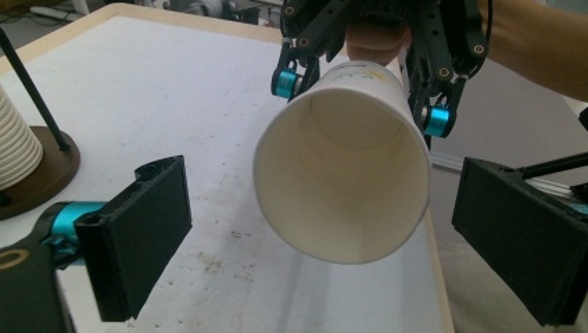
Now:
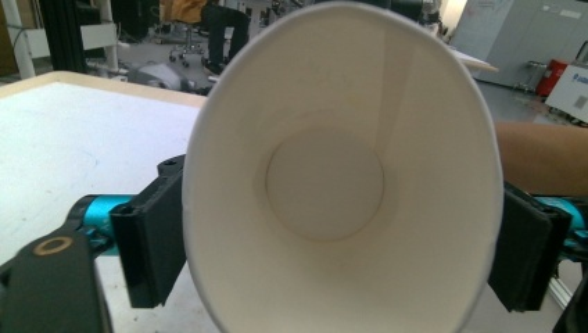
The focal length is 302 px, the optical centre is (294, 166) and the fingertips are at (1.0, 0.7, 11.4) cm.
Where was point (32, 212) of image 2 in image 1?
[127, 139]
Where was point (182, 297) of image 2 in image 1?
[249, 209]
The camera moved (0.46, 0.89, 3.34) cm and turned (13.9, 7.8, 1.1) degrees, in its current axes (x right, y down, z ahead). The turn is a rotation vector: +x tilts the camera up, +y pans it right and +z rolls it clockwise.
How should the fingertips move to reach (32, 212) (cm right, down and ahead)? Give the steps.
Match in image 1: (127, 139)
Lens distortion: small
Corrected for the turn = (127, 139) rotated by (-13.9, -7.8, -1.1) degrees = (67, 218)
Shift in x = 67 − 32 = 35 px
Pixels from centre = 67 − 294 = -227 px
Depth = (focal length × move right − pixels from centre × move ahead) ÷ shift = (302 × 0.46 − (-227) × 3.34) ÷ 35 = (138.92 − (-758.18)) ÷ 35 = 897.1 ÷ 35 = 25.6 cm
Right of the camera ≈ -22.4 cm
Down from the camera ≈ 4.0 cm
Offset = (right, down, depth) − fingertips = (-22.4, 4.0, 25.6) − (1.0, 0.7, 11.4) = (-23.4, 3.3, 14.2) cm
Would closing now pinch that exact spot? no
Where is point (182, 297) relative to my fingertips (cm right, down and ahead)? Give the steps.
Match in image 1: (249, 209)
Lens distortion: small
Corrected for the turn = (249, 209) rotated by (-13.9, -7.8, -1.1) degrees = (203, 292)
Shift in x = 203 − 182 = 21 px
Pixels from centre = 203 − 294 = -91 px
Depth = (focal length × move right − pixels from centre × move ahead) ÷ shift = (302 × 0.46 − (-91) × 3.34) ÷ 21 = (138.92 − (-303.94)) ÷ 21 = 442.86 ÷ 21 = 21.1 cm
Right of the camera = (x − centre x) × depth ÷ focal length = (182 − 294) × 21.1 ÷ 302 = -7.8 cm
Down from the camera = (y − centre y) × depth ÷ focal length = (297 − 166) × 21.1 ÷ 302 = 9.2 cm
Offset = (right, down, depth) − fingertips = (-7.8, 9.2, 21.1) − (1.0, 0.7, 11.4) = (-8.8, 8.5, 9.7) cm
Would closing now pinch that exact spot? no
